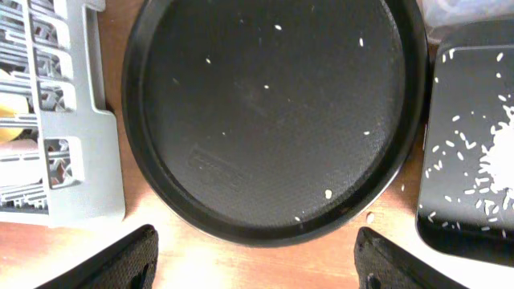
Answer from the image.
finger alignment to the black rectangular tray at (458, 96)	right: 183 millimetres and up: 13 millimetres
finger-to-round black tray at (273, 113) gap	219 millimetres
